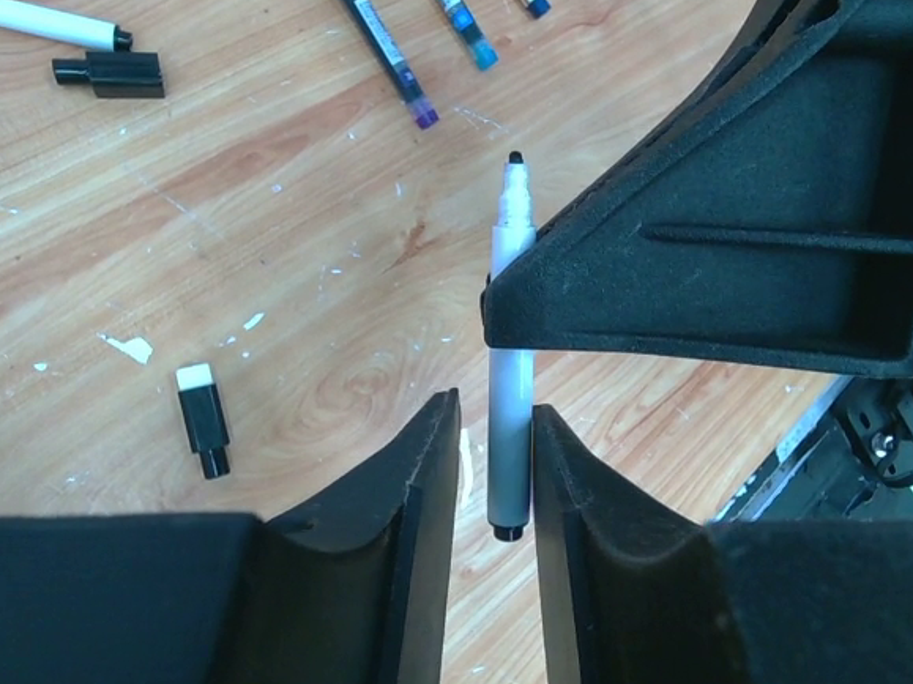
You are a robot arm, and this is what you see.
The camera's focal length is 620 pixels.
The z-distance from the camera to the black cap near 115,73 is 22 cm.
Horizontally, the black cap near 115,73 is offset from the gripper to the left.
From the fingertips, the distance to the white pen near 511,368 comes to 2 cm.
